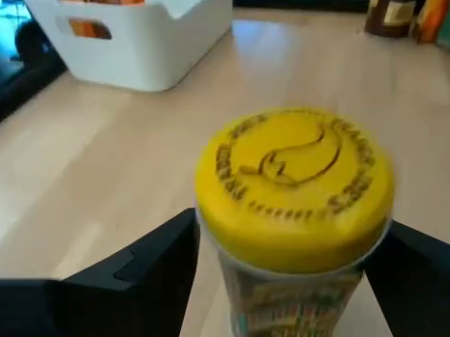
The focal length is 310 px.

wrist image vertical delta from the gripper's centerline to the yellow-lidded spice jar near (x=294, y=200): 3 centimetres up
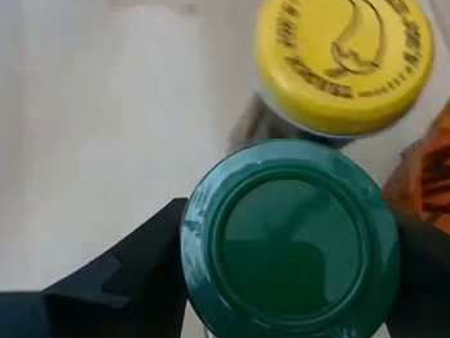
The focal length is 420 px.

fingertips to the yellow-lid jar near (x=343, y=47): 5 centimetres
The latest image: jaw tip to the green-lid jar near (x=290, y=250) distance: 3 centimetres
